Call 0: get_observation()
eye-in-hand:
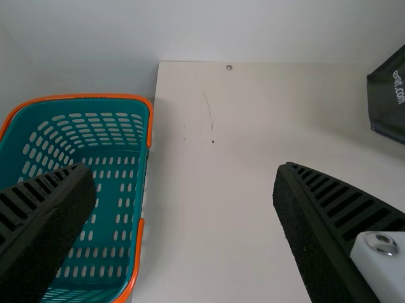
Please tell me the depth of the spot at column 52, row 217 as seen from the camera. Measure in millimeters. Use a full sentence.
From the lens, the spot at column 52, row 217 is about 80 mm away.
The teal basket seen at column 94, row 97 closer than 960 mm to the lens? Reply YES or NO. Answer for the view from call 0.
YES.
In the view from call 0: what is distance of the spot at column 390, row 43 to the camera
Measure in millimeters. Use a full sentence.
The distance from the camera to the spot at column 390, row 43 is 552 mm.
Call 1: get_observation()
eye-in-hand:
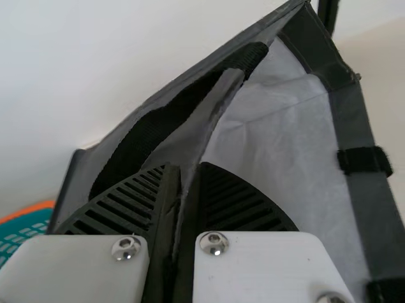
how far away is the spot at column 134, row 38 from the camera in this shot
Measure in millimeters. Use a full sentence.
The range from the camera to the spot at column 134, row 38 is 404 mm.
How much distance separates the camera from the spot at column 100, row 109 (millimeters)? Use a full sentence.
The camera is separated from the spot at column 100, row 109 by 506 mm.
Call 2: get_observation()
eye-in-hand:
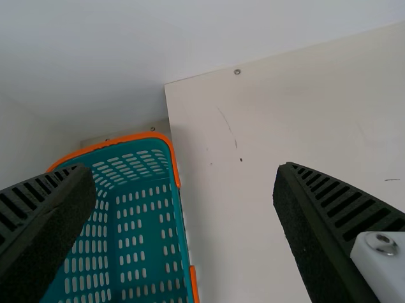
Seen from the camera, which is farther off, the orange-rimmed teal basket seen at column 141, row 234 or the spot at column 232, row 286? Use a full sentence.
When the orange-rimmed teal basket seen at column 141, row 234 and the spot at column 232, row 286 are compared by camera distance, the farther is the orange-rimmed teal basket seen at column 141, row 234.
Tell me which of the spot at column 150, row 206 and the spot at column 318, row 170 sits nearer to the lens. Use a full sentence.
Of the spot at column 150, row 206 and the spot at column 318, row 170, the shallower in depth is the spot at column 318, row 170.
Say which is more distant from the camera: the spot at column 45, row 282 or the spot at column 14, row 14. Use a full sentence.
For the spot at column 45, row 282 versus the spot at column 14, row 14, the deeper object is the spot at column 14, row 14.
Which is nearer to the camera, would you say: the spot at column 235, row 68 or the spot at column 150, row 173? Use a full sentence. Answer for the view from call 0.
For the spot at column 235, row 68 versus the spot at column 150, row 173, closer to the camera is the spot at column 150, row 173.
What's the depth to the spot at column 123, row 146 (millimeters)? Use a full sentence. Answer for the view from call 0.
The spot at column 123, row 146 has a depth from the camera of 628 mm.
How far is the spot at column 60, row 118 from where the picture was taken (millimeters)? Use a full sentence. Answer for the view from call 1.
The photo places the spot at column 60, row 118 at a depth of 500 mm.
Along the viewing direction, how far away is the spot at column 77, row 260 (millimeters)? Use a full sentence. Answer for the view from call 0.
From where the picture was taken, the spot at column 77, row 260 is about 519 mm away.
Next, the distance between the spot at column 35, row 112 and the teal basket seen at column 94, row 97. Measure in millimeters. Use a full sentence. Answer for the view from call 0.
The straight-line distance between the spot at column 35, row 112 and the teal basket seen at column 94, row 97 is 118 mm.
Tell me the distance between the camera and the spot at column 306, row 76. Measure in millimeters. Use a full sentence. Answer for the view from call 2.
Relative to the camera, the spot at column 306, row 76 sits at a depth of 520 mm.
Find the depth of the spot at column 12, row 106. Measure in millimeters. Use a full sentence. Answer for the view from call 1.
The spot at column 12, row 106 is at a depth of 449 mm.
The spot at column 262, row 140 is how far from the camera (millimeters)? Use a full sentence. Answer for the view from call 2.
The spot at column 262, row 140 sits 485 mm from the camera.
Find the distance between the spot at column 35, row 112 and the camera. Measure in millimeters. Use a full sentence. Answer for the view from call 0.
The distance between the camera and the spot at column 35, row 112 comes out to 488 mm.
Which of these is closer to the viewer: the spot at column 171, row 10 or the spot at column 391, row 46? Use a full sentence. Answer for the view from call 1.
The nearer to the camera, of the spot at column 171, row 10 and the spot at column 391, row 46, is the spot at column 171, row 10.
